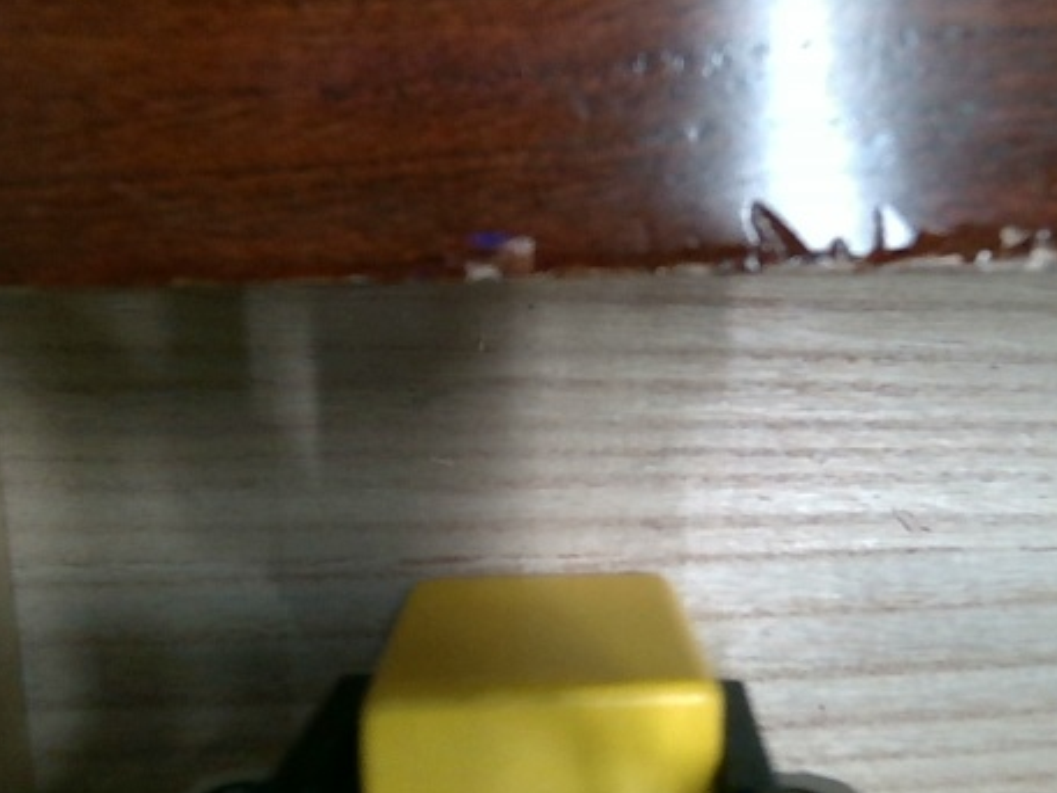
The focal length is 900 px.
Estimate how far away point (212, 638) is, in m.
0.16
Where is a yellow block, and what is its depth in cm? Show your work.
Location: (543, 719)
Endpoints: (362, 764), (717, 764)
Span in the image = 717 - 362 = 355 px
Physical span: about 4.8 cm
Depth = focal length * physical span / span in the image = 900 * 4.8 / 355 = 12.2 cm
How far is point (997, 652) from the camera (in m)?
0.18
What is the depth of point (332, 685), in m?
0.15
